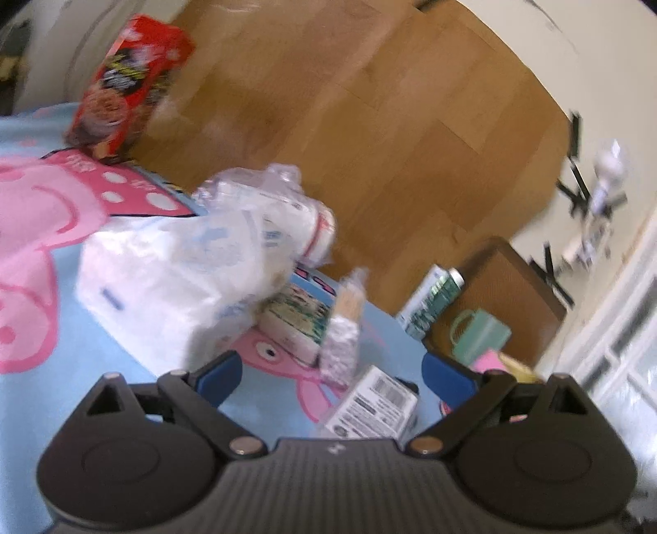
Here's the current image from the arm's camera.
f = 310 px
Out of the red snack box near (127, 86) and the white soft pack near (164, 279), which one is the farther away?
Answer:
The red snack box.
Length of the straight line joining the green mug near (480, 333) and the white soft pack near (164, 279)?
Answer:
0.52 m.
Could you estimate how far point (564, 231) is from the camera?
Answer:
0.52 m.
